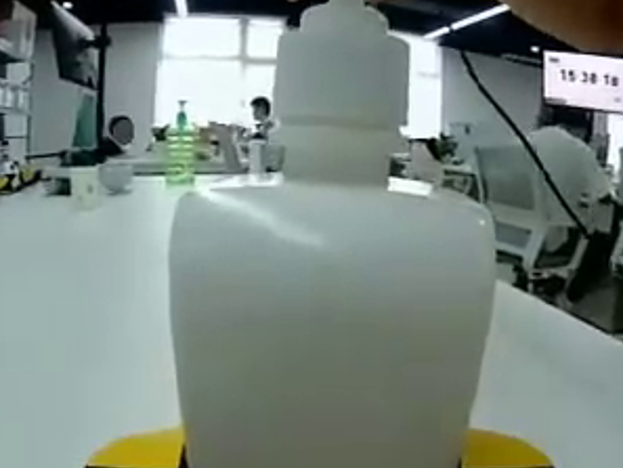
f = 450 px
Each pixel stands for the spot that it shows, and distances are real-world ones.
Query: How much is the distance from the point at <546, 84> to the point at <575, 61>?
Result: 0.27 m
Query: From the camera's point of view, which is nearer: the point at <229, 87> or the point at <575, 61>?
Result: the point at <575, 61>
Query: How far back from the lens is the point at <173, 97>?
Result: 5.87 m
